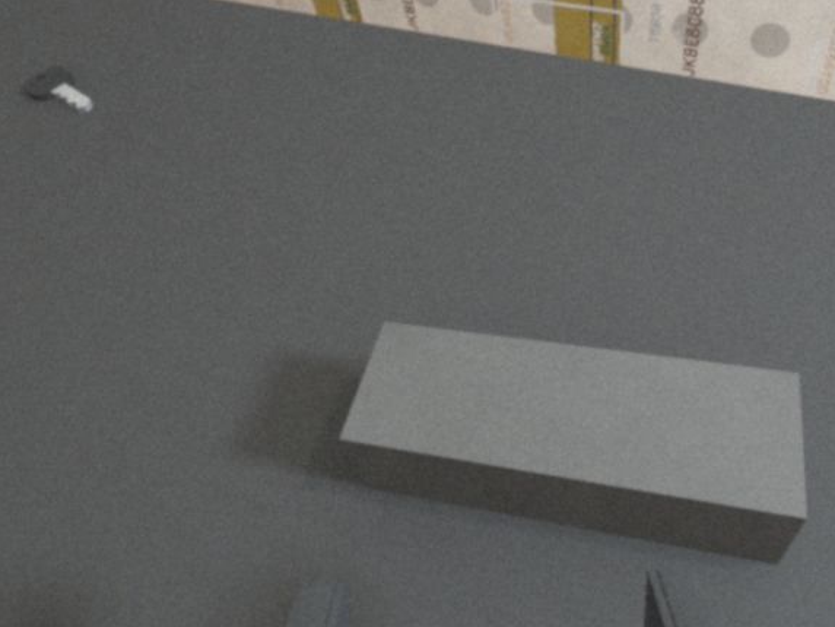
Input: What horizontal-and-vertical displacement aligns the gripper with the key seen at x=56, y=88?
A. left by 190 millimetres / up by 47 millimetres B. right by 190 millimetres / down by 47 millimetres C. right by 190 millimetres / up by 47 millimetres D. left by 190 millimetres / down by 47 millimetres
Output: A
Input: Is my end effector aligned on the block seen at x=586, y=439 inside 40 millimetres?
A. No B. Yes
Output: B
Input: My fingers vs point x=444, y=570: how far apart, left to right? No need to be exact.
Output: Left by 10 millimetres
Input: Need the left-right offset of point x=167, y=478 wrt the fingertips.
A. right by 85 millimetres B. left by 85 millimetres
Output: B
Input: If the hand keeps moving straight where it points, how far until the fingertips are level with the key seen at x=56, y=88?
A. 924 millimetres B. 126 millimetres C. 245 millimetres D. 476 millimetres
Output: C
